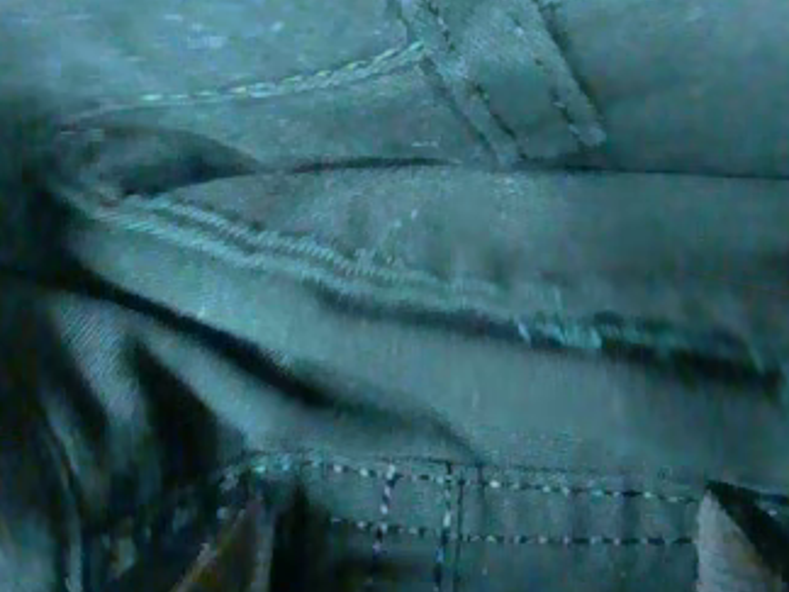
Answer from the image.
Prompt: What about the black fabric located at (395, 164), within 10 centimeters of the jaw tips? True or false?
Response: true

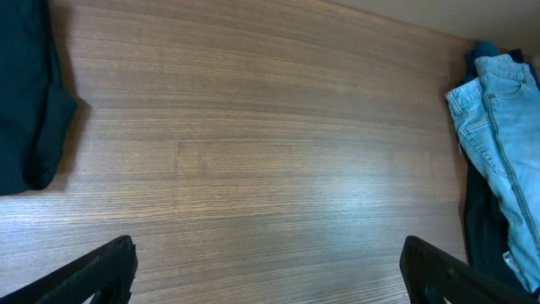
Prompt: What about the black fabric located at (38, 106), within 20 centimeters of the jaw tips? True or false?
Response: false

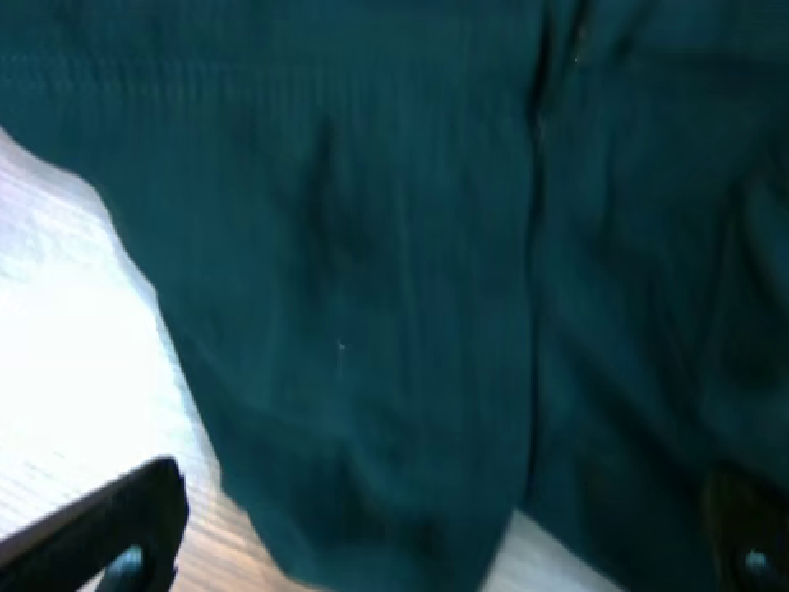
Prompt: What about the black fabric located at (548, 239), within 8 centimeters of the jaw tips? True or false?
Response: false

